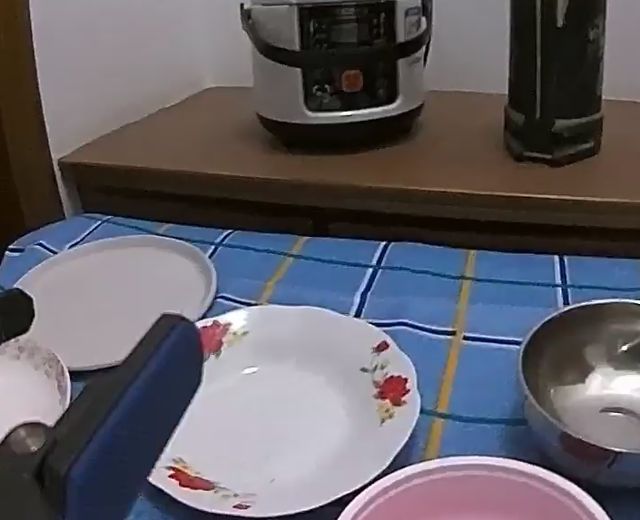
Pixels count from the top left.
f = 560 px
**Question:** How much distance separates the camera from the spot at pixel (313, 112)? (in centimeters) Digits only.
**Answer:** 59.3

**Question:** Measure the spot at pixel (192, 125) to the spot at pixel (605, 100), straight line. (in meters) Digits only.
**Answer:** 0.634

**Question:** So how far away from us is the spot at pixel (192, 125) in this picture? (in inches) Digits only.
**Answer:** 30.1

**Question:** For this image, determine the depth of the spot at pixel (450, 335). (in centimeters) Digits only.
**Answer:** 39.5

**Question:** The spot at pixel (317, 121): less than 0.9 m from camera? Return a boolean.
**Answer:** true

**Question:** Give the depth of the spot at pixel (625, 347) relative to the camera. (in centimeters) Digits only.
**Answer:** 30.2

